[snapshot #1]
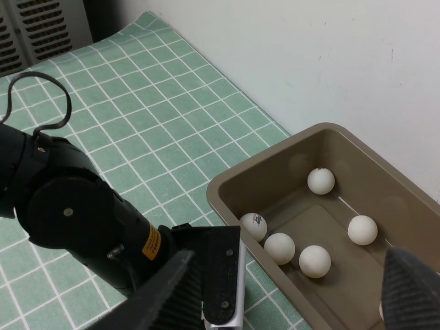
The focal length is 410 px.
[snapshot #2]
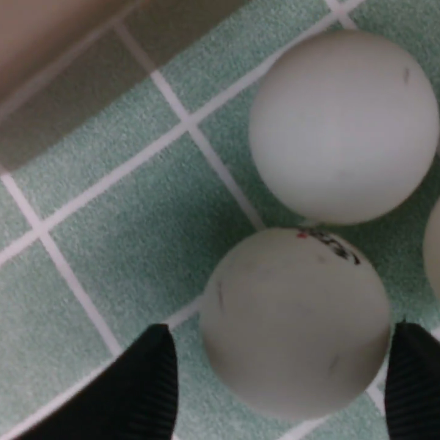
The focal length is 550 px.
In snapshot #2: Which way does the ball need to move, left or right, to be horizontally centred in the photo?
left

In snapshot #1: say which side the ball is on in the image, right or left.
right

